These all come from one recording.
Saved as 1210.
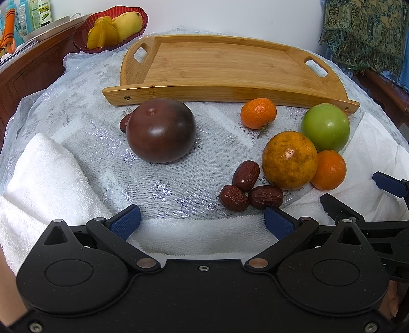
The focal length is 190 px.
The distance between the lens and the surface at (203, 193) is 162 mm.
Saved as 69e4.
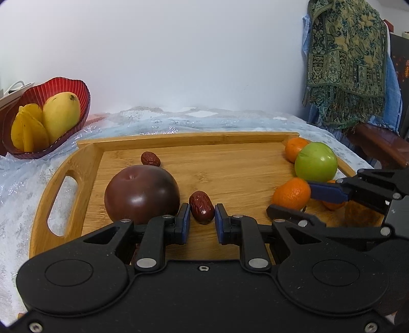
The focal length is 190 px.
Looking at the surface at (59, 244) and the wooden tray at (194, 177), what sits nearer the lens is the surface at (59, 244).
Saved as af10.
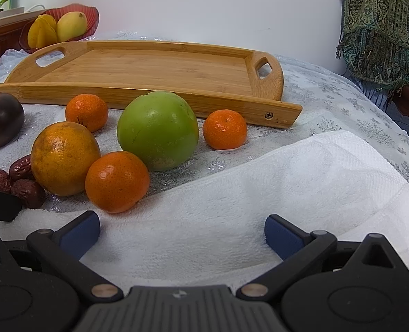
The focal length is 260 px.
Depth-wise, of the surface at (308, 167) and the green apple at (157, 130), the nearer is the green apple at (157, 130).
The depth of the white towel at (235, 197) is 173 mm.
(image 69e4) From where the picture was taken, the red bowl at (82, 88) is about 326 mm away.
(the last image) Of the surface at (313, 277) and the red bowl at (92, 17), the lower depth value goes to the surface at (313, 277).
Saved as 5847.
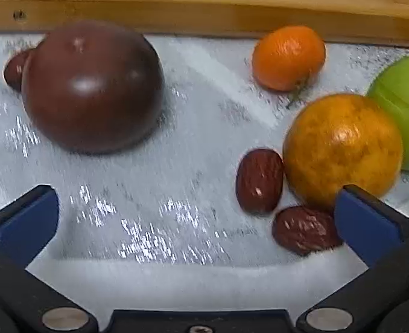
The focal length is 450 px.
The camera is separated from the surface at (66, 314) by 67 mm.
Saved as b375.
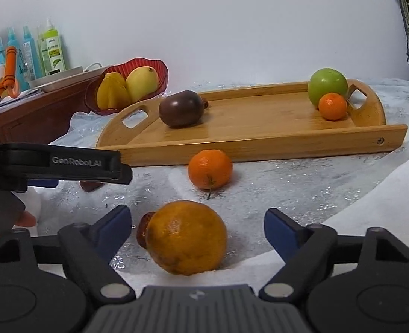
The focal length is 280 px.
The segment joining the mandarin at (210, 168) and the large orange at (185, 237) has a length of 96 mm.
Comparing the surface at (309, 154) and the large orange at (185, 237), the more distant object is the surface at (309, 154).
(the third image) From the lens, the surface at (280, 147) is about 222 mm away.
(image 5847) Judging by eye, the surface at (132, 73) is 187 mm from the camera.
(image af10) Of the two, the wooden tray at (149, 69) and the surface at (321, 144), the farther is the wooden tray at (149, 69).
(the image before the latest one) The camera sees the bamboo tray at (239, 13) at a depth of 252 mm.
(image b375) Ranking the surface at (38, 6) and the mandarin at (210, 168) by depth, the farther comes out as the surface at (38, 6).
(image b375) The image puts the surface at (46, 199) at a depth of 299 mm.
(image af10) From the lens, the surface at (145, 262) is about 129 mm away.
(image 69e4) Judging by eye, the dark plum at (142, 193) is 137 mm from the camera.
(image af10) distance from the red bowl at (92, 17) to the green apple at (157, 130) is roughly 560 mm
